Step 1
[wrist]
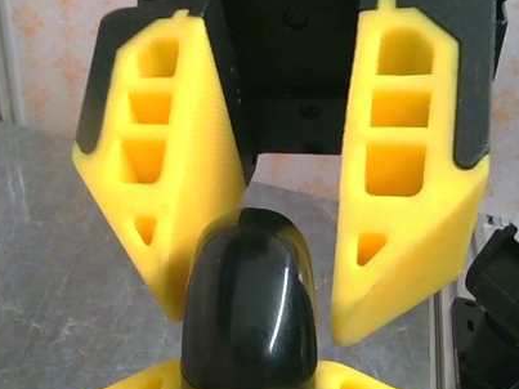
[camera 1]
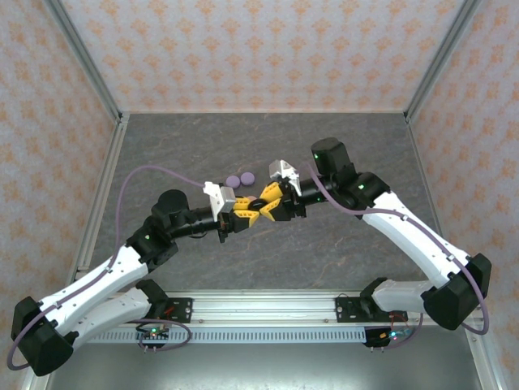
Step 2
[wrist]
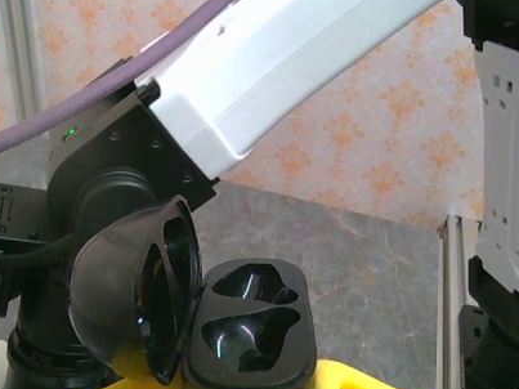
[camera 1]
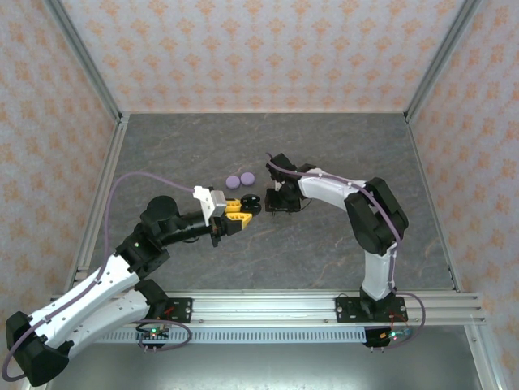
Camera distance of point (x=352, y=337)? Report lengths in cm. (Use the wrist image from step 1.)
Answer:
I'd estimate 9.2 cm.
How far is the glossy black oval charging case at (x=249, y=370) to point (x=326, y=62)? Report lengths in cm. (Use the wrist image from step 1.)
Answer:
I get 9.9 cm.
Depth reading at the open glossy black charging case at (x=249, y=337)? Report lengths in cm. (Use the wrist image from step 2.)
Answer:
8.2 cm, roughly.
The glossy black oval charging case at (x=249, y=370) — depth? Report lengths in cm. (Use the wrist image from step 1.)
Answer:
Close to 6.5 cm.
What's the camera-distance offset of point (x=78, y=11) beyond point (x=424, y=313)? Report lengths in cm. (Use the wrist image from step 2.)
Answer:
by 23.4 cm
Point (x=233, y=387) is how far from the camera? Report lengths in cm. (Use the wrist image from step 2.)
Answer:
I'd estimate 6.6 cm.
